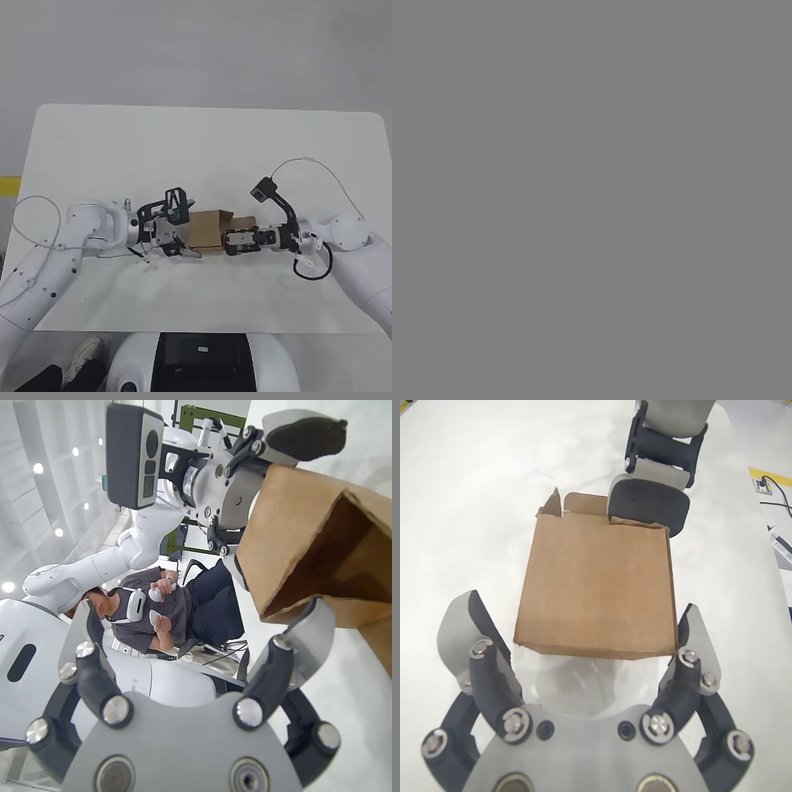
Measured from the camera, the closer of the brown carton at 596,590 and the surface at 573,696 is the brown carton at 596,590.
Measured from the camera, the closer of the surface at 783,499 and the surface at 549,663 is the surface at 549,663.
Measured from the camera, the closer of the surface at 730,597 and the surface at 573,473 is the surface at 730,597.
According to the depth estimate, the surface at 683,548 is 22.6 centimeters from the camera.
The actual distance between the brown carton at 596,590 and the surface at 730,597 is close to 18.3 centimeters.
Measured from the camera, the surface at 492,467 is 24.0 centimeters away.
